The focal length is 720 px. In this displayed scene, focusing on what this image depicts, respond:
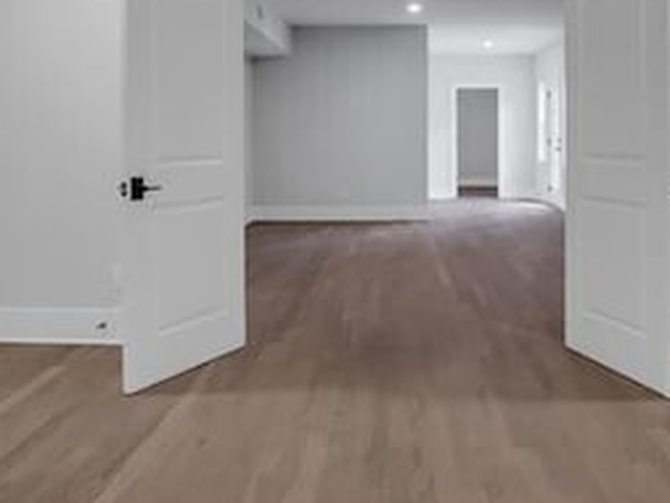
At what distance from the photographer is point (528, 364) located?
372cm

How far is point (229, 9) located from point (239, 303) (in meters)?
1.60

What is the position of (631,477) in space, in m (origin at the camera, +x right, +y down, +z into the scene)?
(1.01, 0.75, 2.50)

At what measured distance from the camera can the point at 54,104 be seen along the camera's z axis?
4041 mm

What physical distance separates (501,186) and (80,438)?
11.3 meters

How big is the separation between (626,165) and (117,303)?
281 centimetres

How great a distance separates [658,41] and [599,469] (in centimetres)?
184

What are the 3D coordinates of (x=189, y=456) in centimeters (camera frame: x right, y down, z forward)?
(-51, 72, 279)

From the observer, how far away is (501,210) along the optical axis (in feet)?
35.9

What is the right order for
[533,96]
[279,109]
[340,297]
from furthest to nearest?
[533,96] → [279,109] → [340,297]

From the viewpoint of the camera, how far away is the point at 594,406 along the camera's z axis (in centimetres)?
313

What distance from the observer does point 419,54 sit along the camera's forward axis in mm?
9639

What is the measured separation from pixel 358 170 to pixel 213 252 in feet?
20.8

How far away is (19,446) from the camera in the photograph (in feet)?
9.65

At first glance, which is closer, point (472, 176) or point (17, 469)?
point (17, 469)

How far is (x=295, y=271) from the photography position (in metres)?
6.43

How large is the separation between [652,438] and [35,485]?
222cm

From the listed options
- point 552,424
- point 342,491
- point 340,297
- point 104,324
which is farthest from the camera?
point 340,297

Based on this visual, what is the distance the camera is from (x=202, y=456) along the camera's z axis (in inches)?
110

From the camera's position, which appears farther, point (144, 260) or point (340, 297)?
point (340, 297)

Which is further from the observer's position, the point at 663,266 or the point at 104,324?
the point at 104,324

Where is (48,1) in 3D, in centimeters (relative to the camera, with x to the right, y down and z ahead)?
(-158, -141, 396)

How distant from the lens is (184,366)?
12.2ft
